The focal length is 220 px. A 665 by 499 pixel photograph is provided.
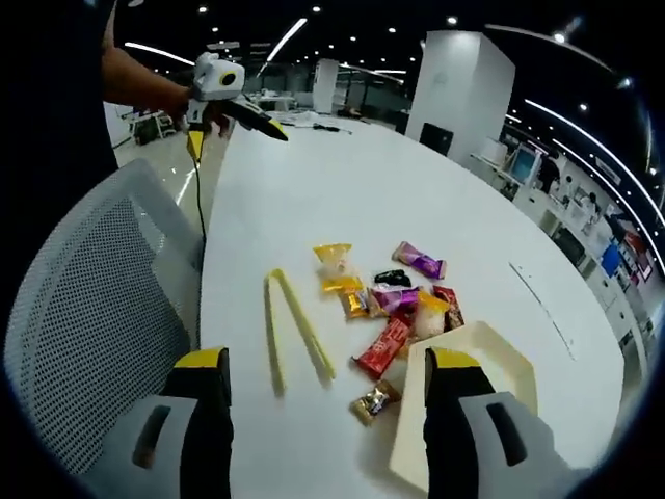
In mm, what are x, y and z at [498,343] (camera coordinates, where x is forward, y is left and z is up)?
(194, -210, -111)

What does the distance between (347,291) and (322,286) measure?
3.0 cm

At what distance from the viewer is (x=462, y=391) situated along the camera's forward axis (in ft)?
0.20

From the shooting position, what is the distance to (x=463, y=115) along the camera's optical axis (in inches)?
73.49

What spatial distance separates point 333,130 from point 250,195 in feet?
2.81

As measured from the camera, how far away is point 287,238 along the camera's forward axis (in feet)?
1.06

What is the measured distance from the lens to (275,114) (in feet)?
4.05

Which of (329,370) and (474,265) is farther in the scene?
(474,265)

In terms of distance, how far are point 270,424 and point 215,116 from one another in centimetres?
44.5

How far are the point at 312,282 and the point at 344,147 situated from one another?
700 millimetres

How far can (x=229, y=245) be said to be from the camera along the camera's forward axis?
0.29 meters

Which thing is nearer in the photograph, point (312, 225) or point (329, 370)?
point (329, 370)

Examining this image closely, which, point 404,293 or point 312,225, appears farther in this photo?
point 312,225

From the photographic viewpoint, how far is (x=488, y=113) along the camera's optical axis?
1886mm

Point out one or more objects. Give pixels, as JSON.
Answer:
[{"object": "mesh chair", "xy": [92, 312]}]

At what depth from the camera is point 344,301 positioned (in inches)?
9.89

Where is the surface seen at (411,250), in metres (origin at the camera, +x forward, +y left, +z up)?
(0.320, -0.128, 0.006)

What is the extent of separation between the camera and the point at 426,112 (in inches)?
93.32
